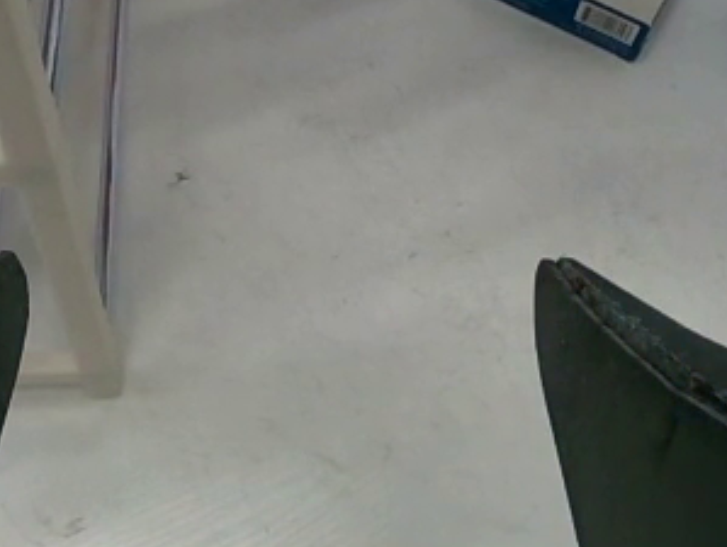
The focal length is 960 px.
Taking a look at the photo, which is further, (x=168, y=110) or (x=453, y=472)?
(x=168, y=110)

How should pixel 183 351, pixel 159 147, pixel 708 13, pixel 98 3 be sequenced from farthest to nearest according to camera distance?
pixel 708 13 → pixel 98 3 → pixel 159 147 → pixel 183 351

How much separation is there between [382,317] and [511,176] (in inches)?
4.59

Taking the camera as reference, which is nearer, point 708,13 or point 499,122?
point 499,122

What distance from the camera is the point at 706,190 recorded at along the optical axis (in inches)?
21.48

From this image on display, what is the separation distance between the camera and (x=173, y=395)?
0.457 m

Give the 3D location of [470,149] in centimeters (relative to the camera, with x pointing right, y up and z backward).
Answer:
(6.0, 7.1, -54.4)

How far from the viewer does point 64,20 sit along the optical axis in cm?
55.5

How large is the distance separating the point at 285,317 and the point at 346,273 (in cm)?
4.0

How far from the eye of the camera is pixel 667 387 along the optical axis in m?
0.098

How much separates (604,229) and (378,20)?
188 millimetres

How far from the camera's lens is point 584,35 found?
0.589m

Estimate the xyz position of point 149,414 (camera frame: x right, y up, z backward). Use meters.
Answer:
(-0.100, -0.065, -0.451)

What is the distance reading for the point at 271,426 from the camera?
0.455 meters

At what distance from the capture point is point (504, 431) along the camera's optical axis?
0.466m

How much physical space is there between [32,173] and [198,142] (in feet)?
0.786

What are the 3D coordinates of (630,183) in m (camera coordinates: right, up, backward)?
(0.150, 0.051, -0.543)

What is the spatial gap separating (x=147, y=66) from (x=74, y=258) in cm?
24.0

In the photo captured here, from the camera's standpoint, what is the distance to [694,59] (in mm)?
594

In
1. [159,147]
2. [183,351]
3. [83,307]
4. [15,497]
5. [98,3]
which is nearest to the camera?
[83,307]

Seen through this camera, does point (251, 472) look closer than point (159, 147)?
Yes

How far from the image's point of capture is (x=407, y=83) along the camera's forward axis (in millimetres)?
562

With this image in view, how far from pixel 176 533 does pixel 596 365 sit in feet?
1.118
